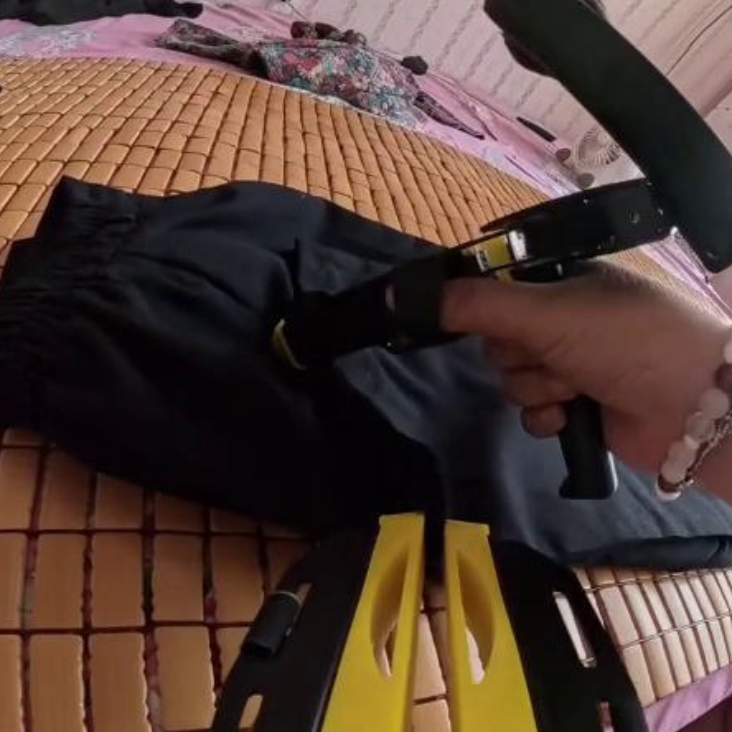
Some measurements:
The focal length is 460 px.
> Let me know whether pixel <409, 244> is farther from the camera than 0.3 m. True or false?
True
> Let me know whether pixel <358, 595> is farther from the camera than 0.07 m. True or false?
True
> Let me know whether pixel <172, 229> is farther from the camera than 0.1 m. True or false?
True
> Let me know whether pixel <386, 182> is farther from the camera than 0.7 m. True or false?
False
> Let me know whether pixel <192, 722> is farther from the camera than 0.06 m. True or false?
True
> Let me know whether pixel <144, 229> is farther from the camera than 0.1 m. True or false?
True
